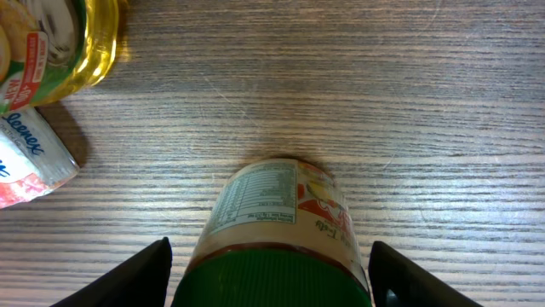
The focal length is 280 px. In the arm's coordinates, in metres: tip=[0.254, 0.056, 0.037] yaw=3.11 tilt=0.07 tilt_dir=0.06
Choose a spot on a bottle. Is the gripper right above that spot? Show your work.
Bottle: at (57, 32)
Where the gripper would land: (277, 178)
Offset right in the image ≈ -0.069 m
Offset up in the image ≈ 0.069 m
Image right, in the arm's axes = (cos(yaw), sin(yaw)) = (cos(3.11), sin(3.11)) = (-1.000, 0.032)
Image up, in the arm's axes = (-sin(yaw), cos(yaw)) = (-0.032, -1.000)
Move = offset right × image right + offset up × image up = -0.069 × (-1.000, 0.032) + 0.069 × (-0.032, -1.000) = (0.067, -0.071) m
Goal = tip + move = (0.254, 0.056) + (0.067, -0.071) = (0.321, -0.015) m
Distance to move = √(0.067² + (-0.071)²) = 0.098 m
Lined up (within 0.02 m)? 0.098 ≥ 0.02, so no
